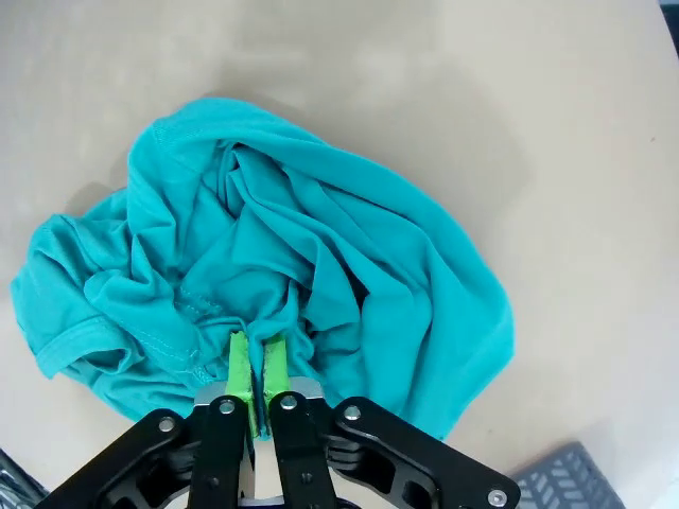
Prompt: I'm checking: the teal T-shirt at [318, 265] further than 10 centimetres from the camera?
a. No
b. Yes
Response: b

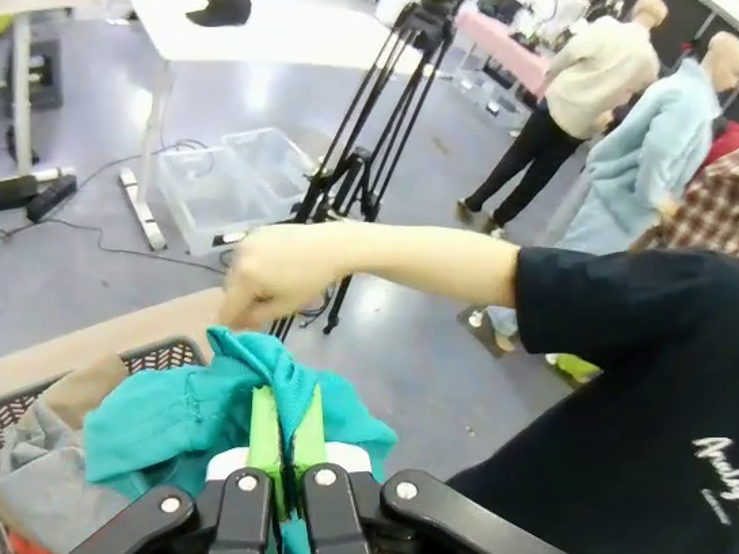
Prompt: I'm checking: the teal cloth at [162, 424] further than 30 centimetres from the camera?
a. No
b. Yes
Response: a

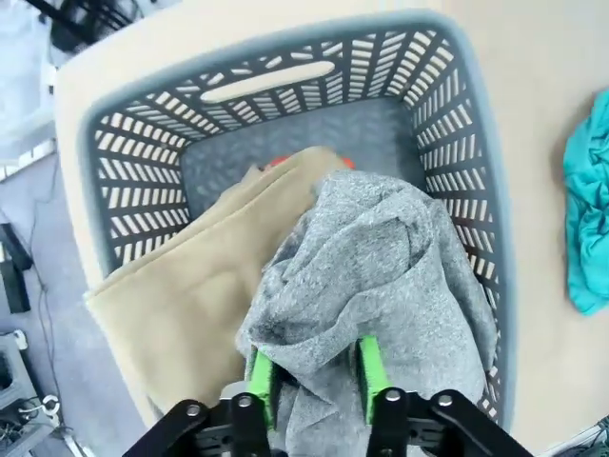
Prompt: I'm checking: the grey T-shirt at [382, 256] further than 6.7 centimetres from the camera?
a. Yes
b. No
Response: a

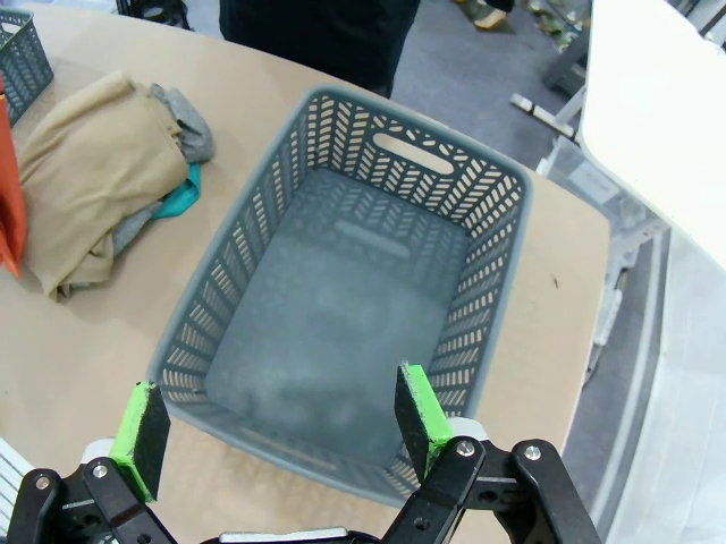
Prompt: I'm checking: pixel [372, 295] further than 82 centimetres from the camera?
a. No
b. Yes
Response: a

